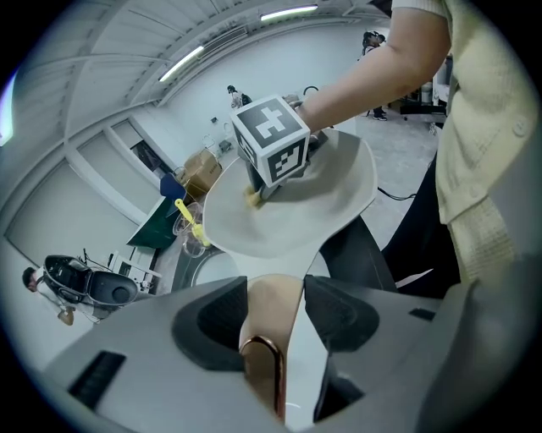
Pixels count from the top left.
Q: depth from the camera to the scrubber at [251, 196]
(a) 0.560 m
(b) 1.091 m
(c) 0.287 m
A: c
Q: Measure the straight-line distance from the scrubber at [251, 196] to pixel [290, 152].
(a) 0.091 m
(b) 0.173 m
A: b
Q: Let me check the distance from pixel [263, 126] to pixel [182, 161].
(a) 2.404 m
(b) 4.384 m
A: b
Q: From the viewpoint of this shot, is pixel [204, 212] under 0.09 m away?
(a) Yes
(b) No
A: b
